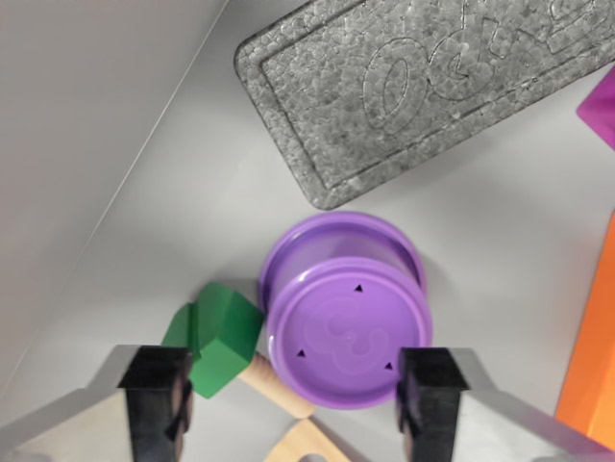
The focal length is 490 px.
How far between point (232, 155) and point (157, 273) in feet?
0.162

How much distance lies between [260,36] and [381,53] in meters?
0.032

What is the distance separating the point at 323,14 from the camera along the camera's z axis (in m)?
0.126

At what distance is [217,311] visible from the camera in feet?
0.499

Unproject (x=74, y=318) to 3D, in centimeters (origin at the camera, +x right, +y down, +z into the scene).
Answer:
(-8.5, 3.0, 17.3)

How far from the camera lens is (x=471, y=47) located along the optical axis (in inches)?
5.06

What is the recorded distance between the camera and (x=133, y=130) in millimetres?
139

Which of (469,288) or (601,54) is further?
(469,288)

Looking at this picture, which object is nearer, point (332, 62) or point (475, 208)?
point (332, 62)

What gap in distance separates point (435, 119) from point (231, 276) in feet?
0.282

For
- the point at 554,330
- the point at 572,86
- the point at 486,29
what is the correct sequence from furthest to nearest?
1. the point at 554,330
2. the point at 572,86
3. the point at 486,29

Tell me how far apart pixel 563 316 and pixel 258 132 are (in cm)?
12.7

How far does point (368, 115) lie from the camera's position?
0.435 feet

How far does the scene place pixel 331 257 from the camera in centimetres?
13.9

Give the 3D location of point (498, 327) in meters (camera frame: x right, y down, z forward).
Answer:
(0.067, 0.035, 0.179)

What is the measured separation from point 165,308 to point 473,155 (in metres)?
0.118

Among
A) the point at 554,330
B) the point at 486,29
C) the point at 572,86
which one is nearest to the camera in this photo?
the point at 486,29

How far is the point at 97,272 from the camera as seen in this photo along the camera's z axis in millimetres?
168

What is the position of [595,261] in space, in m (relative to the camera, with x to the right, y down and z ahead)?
(0.099, 0.010, 0.173)

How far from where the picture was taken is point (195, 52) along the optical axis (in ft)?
0.482

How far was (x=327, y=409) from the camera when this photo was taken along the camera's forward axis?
186 mm

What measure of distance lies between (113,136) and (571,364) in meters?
0.174
